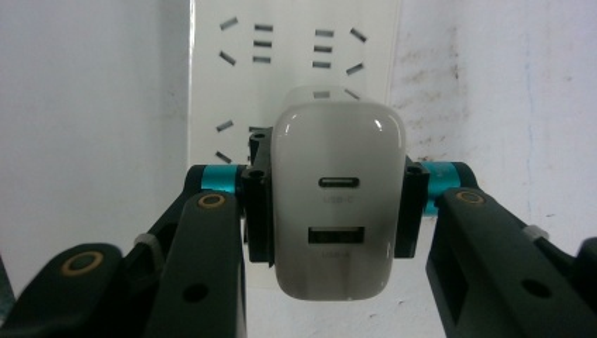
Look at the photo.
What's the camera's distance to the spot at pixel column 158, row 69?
156 millimeters
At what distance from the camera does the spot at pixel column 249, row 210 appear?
77 millimeters
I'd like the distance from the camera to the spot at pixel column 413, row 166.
81 millimeters
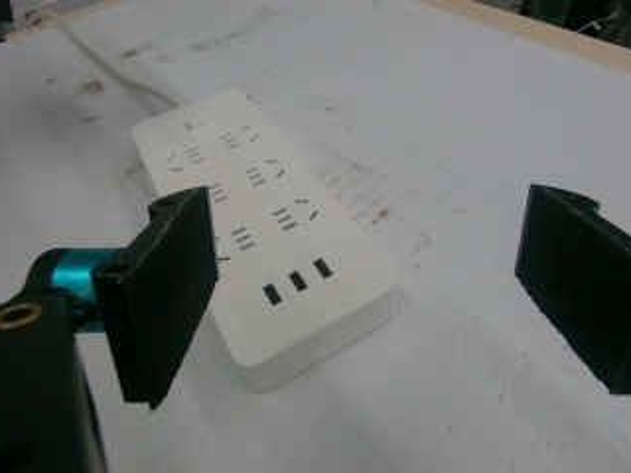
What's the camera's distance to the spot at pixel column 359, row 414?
195 millimeters
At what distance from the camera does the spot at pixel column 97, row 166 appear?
334 millimeters
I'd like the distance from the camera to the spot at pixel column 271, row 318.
198 millimeters
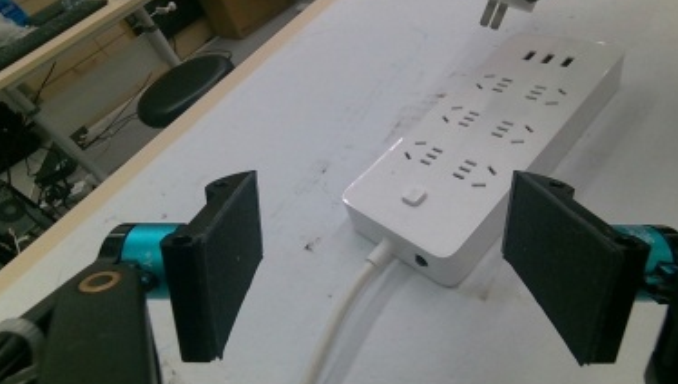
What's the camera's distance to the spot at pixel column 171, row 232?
79 millimeters
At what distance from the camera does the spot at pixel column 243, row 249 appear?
95 millimeters
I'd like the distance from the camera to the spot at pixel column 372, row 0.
542 millimeters
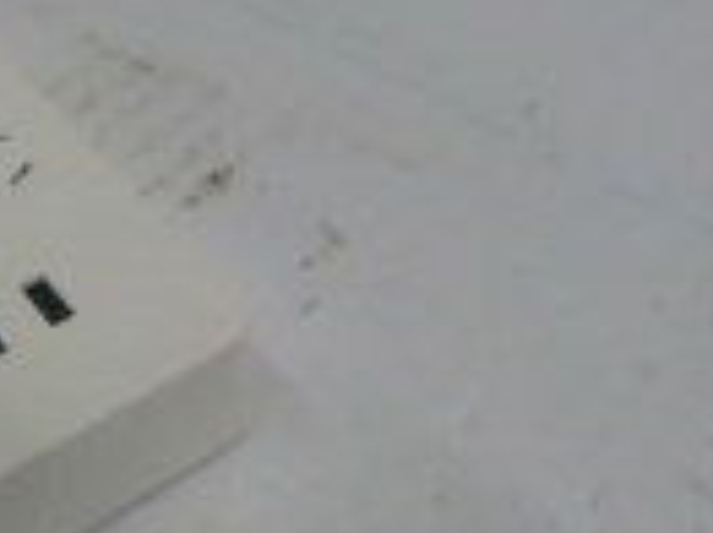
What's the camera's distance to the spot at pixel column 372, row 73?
311 millimeters
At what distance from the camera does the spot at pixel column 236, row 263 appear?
261 millimeters
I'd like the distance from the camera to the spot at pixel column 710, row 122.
303 millimeters
